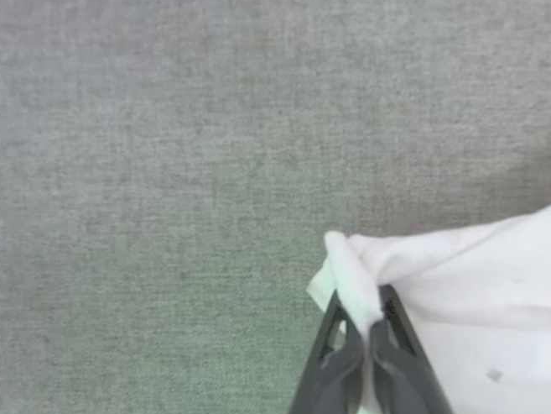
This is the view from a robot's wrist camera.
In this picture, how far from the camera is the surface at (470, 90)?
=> 10.7 cm.
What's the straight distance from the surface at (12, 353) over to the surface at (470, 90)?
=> 15.6 cm.
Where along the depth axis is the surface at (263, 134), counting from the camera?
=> 12.1 cm.
